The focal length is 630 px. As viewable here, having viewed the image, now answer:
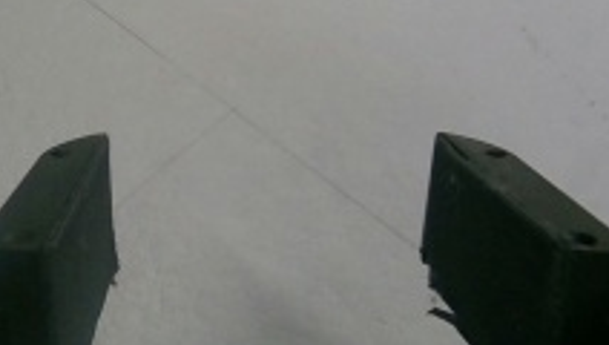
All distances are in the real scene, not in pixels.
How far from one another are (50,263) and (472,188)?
0.056 meters

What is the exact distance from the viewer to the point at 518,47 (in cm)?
20.4

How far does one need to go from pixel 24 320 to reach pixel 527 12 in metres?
0.193

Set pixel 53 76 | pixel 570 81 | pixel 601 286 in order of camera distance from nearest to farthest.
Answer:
pixel 601 286 → pixel 53 76 → pixel 570 81

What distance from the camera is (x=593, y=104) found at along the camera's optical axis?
19.4 cm

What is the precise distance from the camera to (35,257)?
64 millimetres

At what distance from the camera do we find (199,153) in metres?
0.169

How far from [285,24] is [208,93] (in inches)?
1.47

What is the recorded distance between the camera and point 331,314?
0.150 metres

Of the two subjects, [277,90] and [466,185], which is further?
[277,90]

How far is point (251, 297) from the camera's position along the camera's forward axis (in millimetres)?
150

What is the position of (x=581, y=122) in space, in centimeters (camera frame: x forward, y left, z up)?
(19.0, -7.8, 1.5)

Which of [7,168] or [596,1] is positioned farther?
[596,1]

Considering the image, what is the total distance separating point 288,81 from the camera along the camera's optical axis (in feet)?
0.611

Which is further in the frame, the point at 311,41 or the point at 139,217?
the point at 311,41

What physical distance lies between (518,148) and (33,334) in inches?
5.87

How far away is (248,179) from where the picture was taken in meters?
0.167

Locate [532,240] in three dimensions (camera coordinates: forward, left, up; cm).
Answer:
(7.8, -2.6, -0.8)

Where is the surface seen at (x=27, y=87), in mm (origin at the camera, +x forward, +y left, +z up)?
(174, 82, 25)

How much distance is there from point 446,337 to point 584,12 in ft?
0.411

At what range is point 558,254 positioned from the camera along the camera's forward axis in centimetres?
7.4

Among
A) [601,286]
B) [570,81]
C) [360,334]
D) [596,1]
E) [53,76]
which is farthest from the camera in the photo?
[596,1]

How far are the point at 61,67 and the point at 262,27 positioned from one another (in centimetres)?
6.4
